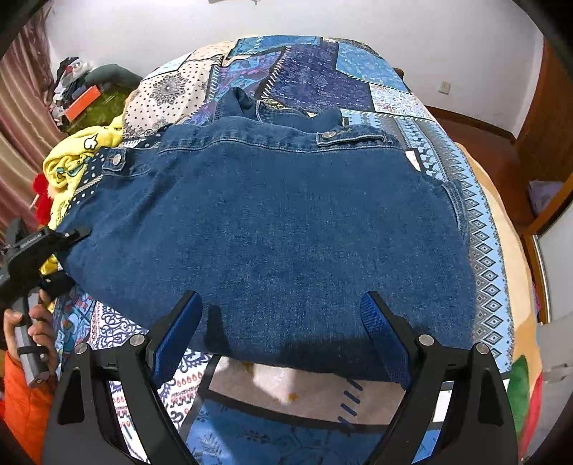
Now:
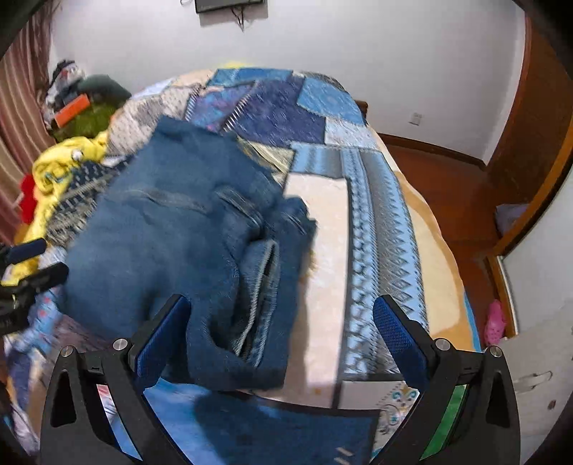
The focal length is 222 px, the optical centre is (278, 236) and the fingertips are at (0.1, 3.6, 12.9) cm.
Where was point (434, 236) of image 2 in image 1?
[505, 217]
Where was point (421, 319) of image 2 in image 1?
[506, 314]
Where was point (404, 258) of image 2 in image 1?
[488, 244]
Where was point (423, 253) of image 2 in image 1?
[502, 237]
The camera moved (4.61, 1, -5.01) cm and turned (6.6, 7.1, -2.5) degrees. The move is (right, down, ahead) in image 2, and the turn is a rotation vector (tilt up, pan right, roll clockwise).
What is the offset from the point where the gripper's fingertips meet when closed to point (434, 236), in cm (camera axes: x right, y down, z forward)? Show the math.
In image 1: (505, 217)
Lens distortion: too large to triangulate
Estimated depth ~ 24.0 cm
Right of the camera ~ 20.7 cm
Down from the camera ~ 0.0 cm
From the fingertips = (right, down, depth) - fingertips = (20.7, 0.0, 24.0) - (0.1, 3.6, 12.9) = (20.6, -3.6, 11.1) cm
Between the fingers? no
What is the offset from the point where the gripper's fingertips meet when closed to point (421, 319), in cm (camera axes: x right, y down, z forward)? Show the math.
In image 1: (506, 314)
Lens distortion: too large to triangulate
Estimated depth ~ 16.7 cm
Right of the camera ~ 13.6 cm
Down from the camera ~ 7.9 cm
From the fingertips = (right, down, depth) - fingertips = (13.6, 7.9, 16.7) - (0.1, 3.6, 12.9) = (13.5, 4.3, 3.8) cm
Between the fingers? no
